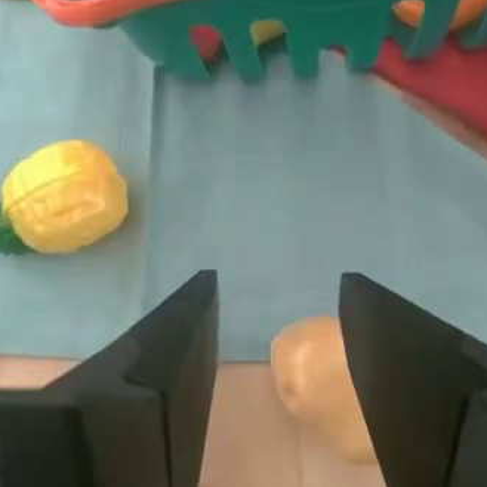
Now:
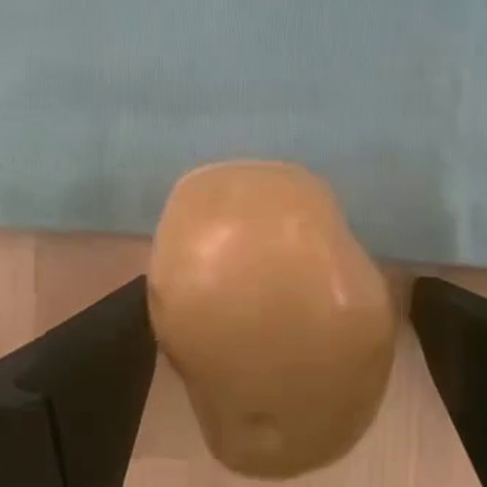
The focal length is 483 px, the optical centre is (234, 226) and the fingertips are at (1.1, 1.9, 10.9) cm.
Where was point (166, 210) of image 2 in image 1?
[268, 350]
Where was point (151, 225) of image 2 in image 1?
[267, 355]
